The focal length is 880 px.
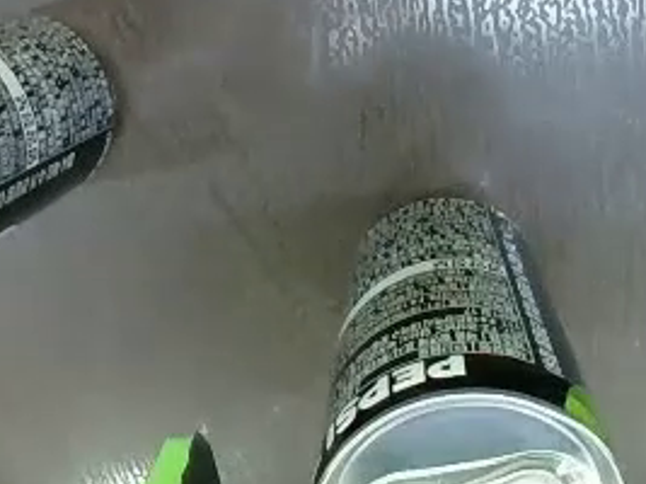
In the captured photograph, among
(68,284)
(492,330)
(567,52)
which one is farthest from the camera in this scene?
(68,284)

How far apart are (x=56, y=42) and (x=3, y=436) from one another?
0.141 meters

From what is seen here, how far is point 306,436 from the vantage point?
26.9cm

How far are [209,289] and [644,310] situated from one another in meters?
0.128

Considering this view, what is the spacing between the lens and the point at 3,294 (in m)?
0.264

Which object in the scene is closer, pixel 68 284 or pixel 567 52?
pixel 567 52

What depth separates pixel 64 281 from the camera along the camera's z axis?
0.854 ft

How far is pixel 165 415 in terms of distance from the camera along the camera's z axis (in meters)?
0.272

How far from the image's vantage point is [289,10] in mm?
228

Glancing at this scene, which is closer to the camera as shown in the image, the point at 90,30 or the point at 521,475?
the point at 521,475

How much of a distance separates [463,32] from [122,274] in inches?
4.77

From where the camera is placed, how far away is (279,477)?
0.903 ft

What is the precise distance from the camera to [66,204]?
0.827 feet

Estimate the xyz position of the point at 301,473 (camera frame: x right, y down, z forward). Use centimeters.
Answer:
(-0.8, 7.4, 27.3)

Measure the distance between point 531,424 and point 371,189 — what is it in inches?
4.93

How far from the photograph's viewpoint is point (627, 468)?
26.4 cm

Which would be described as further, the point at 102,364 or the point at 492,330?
the point at 102,364

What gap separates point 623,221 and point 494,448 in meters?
0.131

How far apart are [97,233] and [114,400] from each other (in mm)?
56

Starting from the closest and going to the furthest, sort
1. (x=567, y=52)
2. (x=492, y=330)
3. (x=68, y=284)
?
(x=492, y=330) → (x=567, y=52) → (x=68, y=284)

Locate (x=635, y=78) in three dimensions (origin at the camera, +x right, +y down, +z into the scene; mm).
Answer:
(85, -44, 225)

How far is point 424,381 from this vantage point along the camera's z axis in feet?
0.438

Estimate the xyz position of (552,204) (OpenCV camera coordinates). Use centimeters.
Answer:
(6.4, -1.0, 23.8)
